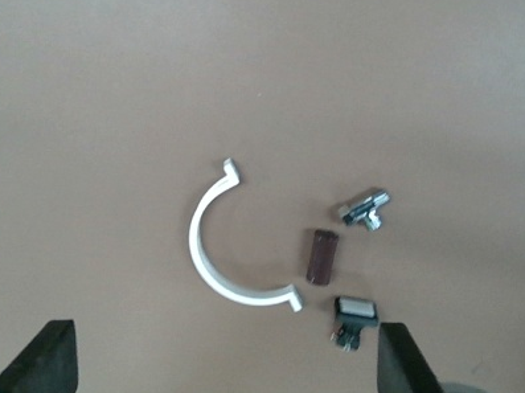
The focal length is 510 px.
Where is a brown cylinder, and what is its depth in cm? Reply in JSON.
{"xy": [324, 248], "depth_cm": 59.3}
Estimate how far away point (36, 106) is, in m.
0.595
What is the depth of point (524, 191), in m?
0.595
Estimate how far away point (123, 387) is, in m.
0.664
